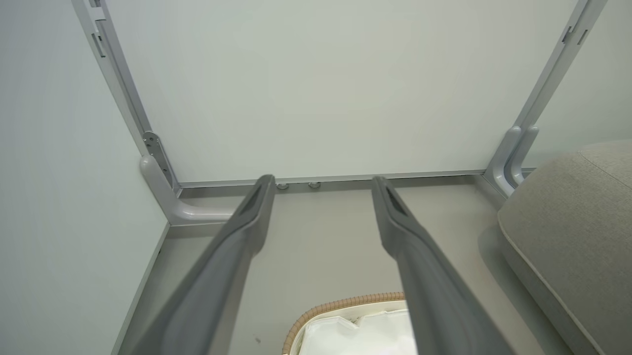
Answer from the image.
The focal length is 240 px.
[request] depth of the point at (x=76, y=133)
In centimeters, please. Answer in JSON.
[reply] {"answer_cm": 30.2}
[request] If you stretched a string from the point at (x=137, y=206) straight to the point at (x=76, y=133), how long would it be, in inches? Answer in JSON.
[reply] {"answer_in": 6.7}
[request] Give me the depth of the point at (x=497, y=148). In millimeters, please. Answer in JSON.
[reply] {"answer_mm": 708}
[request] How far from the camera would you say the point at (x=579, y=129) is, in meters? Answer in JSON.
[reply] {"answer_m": 0.705}
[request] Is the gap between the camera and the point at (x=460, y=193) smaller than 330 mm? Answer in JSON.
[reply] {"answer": false}
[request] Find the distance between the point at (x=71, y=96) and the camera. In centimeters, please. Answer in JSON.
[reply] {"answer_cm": 29.5}
